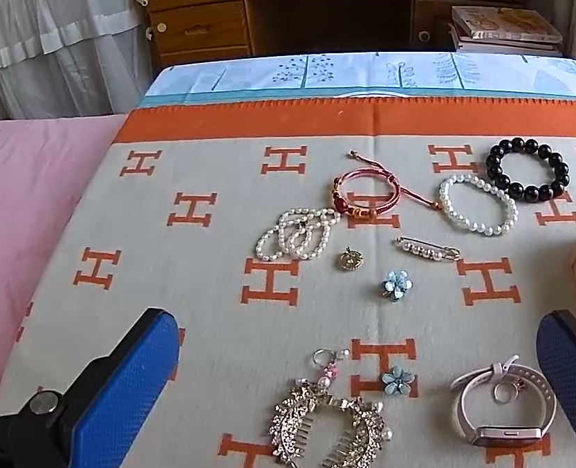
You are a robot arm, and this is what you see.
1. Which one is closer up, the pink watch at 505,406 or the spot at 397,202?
pink watch at 505,406
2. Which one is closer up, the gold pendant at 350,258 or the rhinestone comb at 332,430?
rhinestone comb
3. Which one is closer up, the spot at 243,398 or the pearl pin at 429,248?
spot at 243,398
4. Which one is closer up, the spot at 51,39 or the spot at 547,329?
spot at 547,329
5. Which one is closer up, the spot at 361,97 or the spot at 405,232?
spot at 405,232
